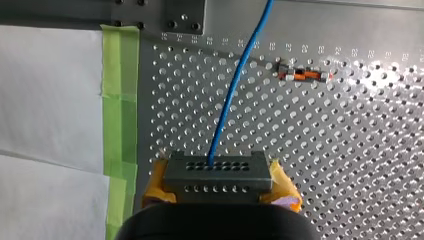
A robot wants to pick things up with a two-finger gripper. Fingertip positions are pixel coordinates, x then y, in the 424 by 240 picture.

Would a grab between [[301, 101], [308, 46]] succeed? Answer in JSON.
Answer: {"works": true}

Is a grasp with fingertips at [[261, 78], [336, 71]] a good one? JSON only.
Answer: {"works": true}

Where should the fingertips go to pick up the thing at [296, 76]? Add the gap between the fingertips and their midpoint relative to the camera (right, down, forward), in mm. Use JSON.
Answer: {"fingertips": [[295, 91], [301, 53]], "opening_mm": 32, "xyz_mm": [73, -48, 257]}

